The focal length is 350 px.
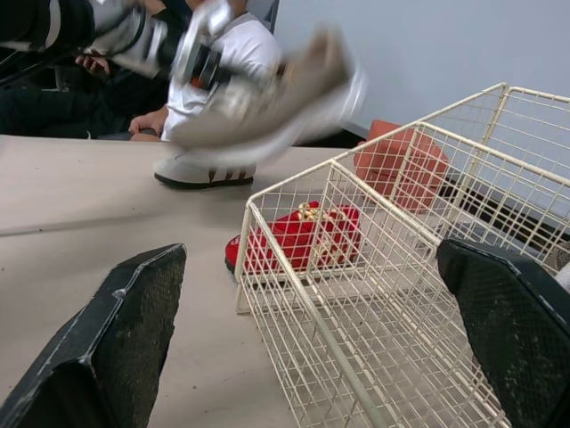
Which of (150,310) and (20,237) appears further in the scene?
(20,237)

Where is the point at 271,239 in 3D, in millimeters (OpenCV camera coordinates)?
(-9, 15, 240)

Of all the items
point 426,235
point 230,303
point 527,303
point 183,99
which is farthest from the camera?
point 183,99

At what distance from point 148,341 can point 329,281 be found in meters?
0.30

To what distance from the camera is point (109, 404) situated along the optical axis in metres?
0.06

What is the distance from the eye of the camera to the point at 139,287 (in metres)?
0.07

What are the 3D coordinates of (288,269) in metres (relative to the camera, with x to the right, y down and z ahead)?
(0.002, 0.032, 0.211)

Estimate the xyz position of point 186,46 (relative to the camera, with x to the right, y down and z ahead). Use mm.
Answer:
(-99, -174, 352)

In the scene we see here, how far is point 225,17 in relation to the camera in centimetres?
36.5

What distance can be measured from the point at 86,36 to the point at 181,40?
0.288 ft

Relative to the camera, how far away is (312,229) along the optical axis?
0.34 meters

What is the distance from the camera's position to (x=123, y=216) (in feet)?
1.33

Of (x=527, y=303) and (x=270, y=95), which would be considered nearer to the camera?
(x=527, y=303)

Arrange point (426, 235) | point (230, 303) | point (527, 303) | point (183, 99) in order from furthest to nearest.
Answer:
point (183, 99) > point (230, 303) > point (426, 235) > point (527, 303)

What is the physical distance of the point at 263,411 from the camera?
23.2 centimetres

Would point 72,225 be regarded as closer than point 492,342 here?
No

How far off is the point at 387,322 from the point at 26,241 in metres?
0.36

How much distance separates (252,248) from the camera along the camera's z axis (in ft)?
0.94

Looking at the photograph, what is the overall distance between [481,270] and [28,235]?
0.40 m

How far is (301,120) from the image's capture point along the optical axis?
33.8 cm

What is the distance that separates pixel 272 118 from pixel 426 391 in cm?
27.2

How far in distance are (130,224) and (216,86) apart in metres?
0.18

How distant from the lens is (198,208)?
45.3cm
